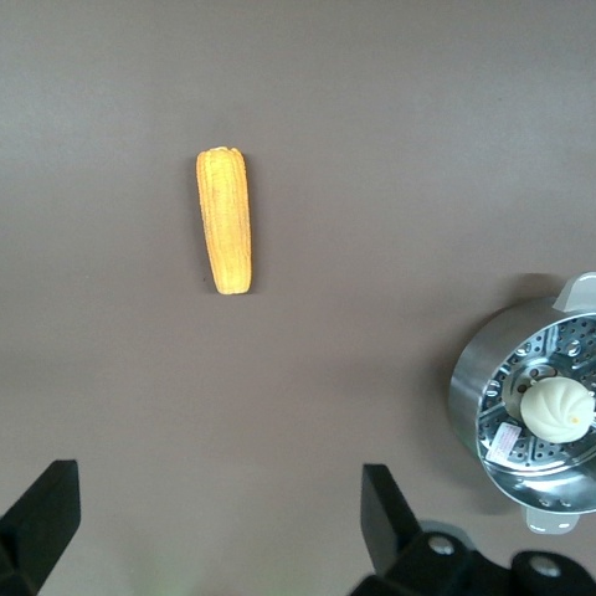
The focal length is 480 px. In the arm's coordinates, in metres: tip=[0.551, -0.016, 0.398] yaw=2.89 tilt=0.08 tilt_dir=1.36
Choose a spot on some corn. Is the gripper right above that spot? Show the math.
Corn: pixel (221, 164)
Spot straight below the gripper: (242, 288)
Error right in the picture: about -0.019 m
Error up in the picture: about 0.129 m
Picture right, in the arm's axes = (cos(yaw), sin(yaw)) = (cos(2.89), sin(2.89)) = (-0.969, 0.249)
Picture up, in the arm's axes = (-sin(yaw), cos(yaw)) = (-0.249, -0.969)
Move = error right * picture right + error up * picture up = -0.019 * (-0.969, 0.249) + 0.129 * (-0.249, -0.969) = (-0.014, -0.130) m
Target = tip + move = (0.551, -0.016) + (-0.014, -0.130) = (0.537, -0.146) m
Distance to move = sqrt((-0.014)^2 + (-0.130)^2) = 0.131 m
Lined up (within 0.02 m)? 0.131 >= 0.02, so no
